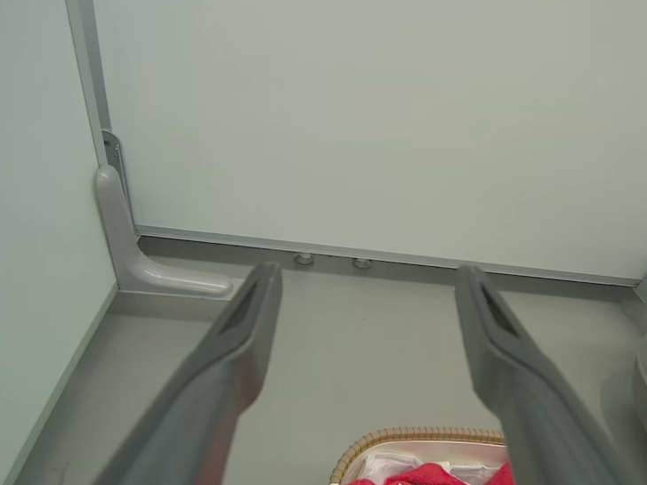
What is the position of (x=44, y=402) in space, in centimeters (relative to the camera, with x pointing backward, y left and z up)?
(-46.2, 29.2, -16.8)

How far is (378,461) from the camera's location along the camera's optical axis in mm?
413

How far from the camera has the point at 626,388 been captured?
2.188 feet

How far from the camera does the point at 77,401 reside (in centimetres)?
56.4

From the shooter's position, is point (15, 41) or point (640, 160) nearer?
point (15, 41)

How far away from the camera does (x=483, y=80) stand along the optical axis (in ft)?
1.887

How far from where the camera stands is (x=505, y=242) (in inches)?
29.21

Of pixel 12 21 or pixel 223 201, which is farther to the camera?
pixel 223 201

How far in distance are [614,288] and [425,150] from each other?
539mm

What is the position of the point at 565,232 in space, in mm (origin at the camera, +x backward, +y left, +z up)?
(-728, -427, 18)

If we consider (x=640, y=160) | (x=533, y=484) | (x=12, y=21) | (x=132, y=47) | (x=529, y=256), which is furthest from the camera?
(x=529, y=256)

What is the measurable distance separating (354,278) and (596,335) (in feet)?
1.525

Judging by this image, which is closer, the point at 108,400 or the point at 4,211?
the point at 4,211

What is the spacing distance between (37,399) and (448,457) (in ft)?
1.388

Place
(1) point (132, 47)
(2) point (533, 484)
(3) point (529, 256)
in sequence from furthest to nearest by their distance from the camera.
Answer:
(3) point (529, 256) > (1) point (132, 47) > (2) point (533, 484)

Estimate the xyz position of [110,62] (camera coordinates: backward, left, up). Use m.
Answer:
(-0.571, 0.270, 0.230)

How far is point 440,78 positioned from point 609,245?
455 mm

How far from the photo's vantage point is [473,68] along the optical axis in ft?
1.860

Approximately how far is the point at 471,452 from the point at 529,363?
41.6cm

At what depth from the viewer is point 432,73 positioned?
572 mm

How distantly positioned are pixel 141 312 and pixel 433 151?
0.514 meters

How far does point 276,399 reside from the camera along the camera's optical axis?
597mm

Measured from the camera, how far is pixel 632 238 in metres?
0.731
